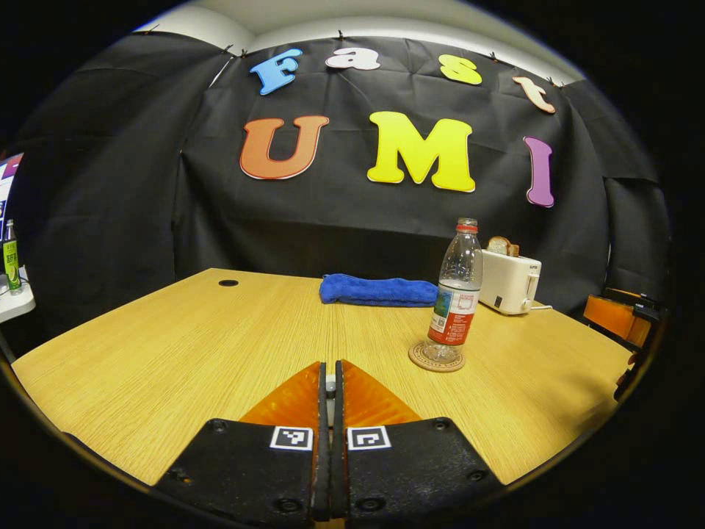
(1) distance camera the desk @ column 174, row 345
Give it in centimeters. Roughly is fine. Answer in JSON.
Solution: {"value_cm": 24}
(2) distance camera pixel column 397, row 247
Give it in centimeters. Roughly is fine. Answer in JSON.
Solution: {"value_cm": 70}
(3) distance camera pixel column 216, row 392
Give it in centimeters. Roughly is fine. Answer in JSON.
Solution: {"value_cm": 18}
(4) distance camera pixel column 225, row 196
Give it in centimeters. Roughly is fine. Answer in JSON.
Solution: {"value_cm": 70}
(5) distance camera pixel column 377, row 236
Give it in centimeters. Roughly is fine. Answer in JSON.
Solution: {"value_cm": 69}
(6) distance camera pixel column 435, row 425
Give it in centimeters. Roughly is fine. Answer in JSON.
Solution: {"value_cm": 7}
